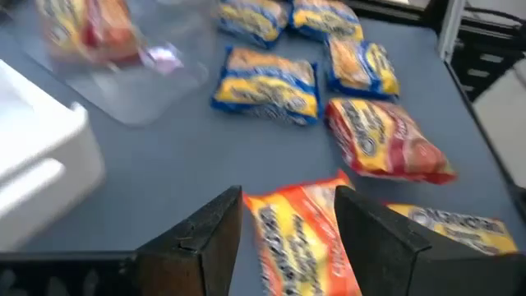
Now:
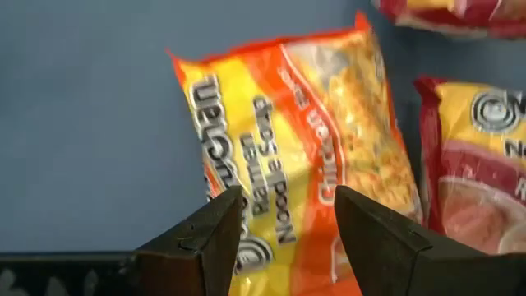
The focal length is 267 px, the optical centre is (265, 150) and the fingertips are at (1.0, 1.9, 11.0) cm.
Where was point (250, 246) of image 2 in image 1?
out of view
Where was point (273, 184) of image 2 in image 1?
[309, 264]
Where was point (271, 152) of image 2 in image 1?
[305, 245]
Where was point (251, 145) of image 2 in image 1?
[294, 241]
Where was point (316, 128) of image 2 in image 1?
[327, 232]
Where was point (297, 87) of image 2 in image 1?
[314, 209]
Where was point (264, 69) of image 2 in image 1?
[295, 200]
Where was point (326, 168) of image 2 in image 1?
[336, 255]
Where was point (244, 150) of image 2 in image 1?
[290, 245]
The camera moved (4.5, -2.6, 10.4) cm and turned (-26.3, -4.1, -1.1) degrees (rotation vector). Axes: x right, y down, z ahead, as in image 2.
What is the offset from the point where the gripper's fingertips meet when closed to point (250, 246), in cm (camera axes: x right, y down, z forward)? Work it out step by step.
In image 1: out of view, so can't triangulate
Estimated depth ≈ 11.6 cm
Right of the camera = (x - centre x) · depth / focal length = (250 - 265) · 11.6 / 267 = -0.7 cm
Down from the camera = (y - centre y) · depth / focal length = (246 - 150) · 11.6 / 267 = 4.2 cm
From the fingertips = (right, down, depth) - fingertips = (-0.7, 4.2, 11.6) - (1.0, 1.9, 11.0) = (-1.7, 2.3, 0.6) cm
If I closed now, would that point be between the fingertips? no
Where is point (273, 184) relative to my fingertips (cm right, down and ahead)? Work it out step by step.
In image 1: (309, 264)
Lens distortion: small
Corrected for the turn = (309, 264) rotated by (26.3, 4.1, 1.1) degrees = (324, 137)
Shift in x = 324 - 273 = 51 px
Pixels from centre = 324 - 265 = 59 px
Depth = (focal length · move right - pixels from centre · move ahead) / shift = (267 · 4.5 - 59 · 10.4) / 51 = (1201.5 - 613.6) / 51 = 587.9 / 51 = 11.5 cm
Right of the camera = (x - centre x) · depth / focal length = (273 - 265) · 11.5 / 267 = 0.3 cm
Down from the camera = (y - centre y) · depth / focal length = (184 - 150) · 11.5 / 267 = 1.5 cm
From the fingertips = (right, down, depth) - fingertips = (0.3, 1.5, 11.5) - (1.0, 1.9, 11.0) = (-0.7, -0.4, 0.5) cm
If I closed now, would that point be between the fingertips? maybe
